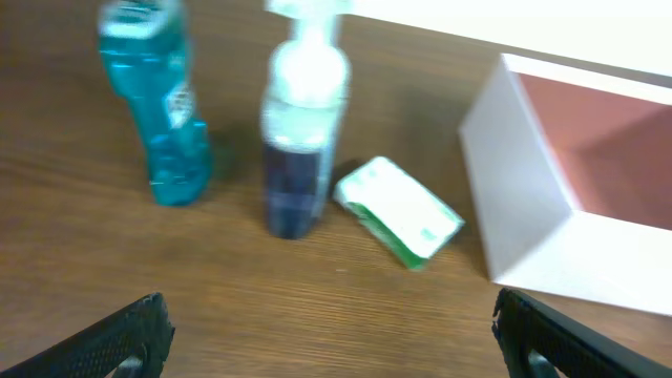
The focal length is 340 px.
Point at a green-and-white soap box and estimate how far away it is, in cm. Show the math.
Pixel: (400, 210)
Edges: (356, 170), (440, 248)
Size in the image = √((440 - 356)² + (248 - 170)²) = 115 px
Actual size ≈ 8.8 cm
Distance from the camera = focal length × actual size / size in the image = 340 × 8.8 / 115 = 26.0 cm
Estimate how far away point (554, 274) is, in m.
0.244
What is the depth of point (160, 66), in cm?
17.4
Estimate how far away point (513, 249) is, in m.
0.245
